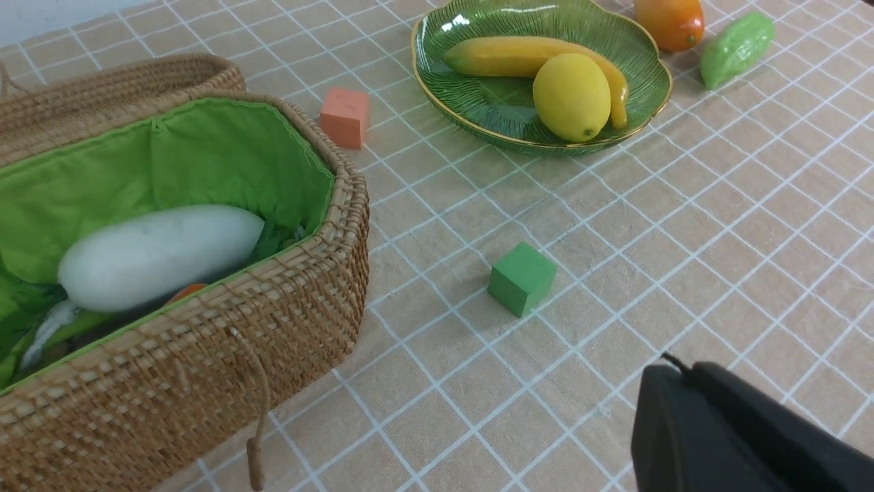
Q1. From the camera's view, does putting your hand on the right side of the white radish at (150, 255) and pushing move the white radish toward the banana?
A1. No

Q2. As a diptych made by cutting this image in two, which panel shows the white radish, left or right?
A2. Left

